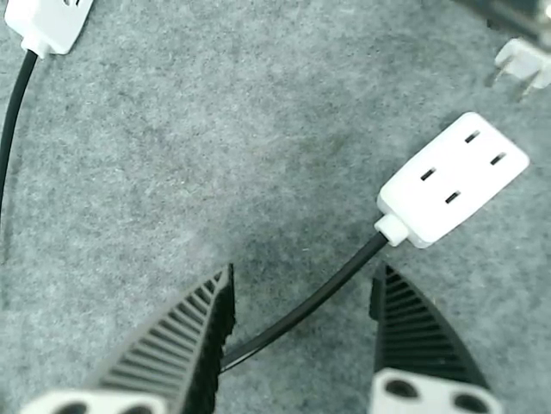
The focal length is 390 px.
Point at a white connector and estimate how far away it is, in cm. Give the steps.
Position in the image: (467, 164)
Endpoints: (385, 235), (502, 134)
Apparent span = √((502 - 385)² + (235 - 134)²) = 155 px
Real span ≈ 5.7 cm
Depth = focal length · real span / apparent span = 390 · 5.7 / 155 = 14.3 cm
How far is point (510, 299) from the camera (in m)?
0.15
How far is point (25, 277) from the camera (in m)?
0.18
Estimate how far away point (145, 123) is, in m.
0.20
